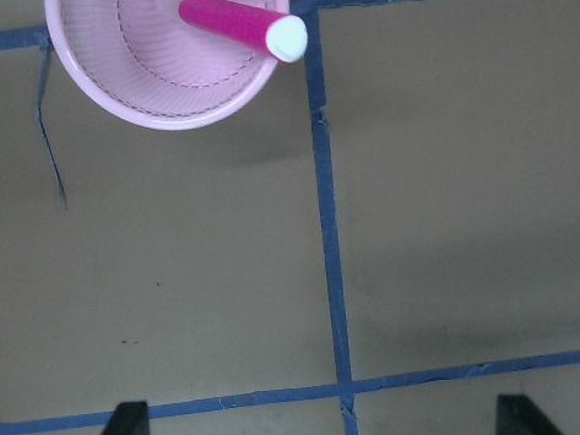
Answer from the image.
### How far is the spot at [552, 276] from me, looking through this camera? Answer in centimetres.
I'd say 36.8cm.

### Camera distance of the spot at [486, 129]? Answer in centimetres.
Its depth is about 33.3cm.

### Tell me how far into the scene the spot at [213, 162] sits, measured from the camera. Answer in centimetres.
33.1cm from the camera.

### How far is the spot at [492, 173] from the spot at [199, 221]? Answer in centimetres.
About 17.7cm.

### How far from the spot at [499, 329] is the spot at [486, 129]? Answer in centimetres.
Somewhere around 13.5cm.

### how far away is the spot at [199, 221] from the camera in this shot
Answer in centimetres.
I'd estimate 34.2cm.

